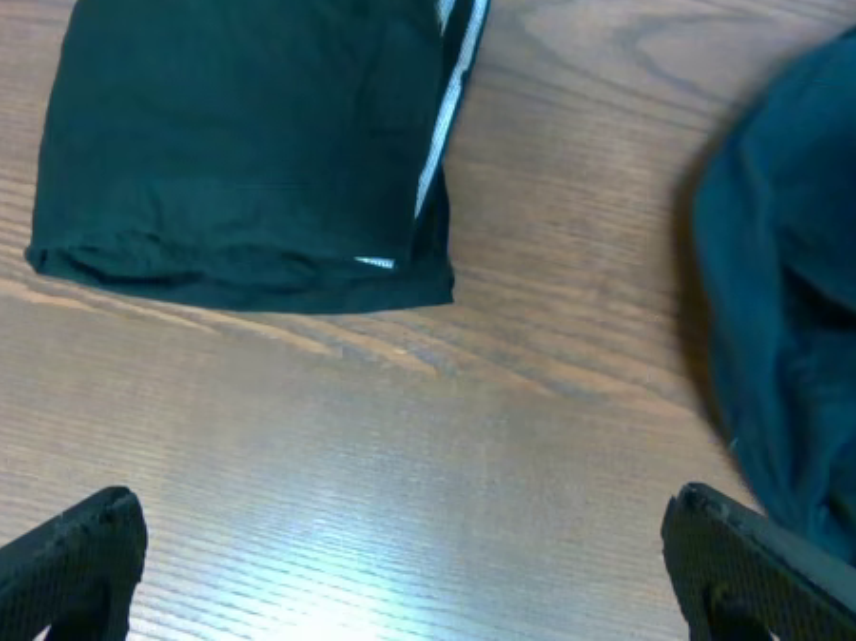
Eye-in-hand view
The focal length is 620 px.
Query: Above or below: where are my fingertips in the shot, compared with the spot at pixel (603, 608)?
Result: Above
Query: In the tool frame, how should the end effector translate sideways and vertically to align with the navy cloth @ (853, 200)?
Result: Right: 28.1 centimeters / down: 4.2 centimeters
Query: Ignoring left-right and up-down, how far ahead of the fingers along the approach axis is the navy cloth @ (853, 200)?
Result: 30.5 centimeters
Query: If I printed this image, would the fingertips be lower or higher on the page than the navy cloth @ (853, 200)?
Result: Lower
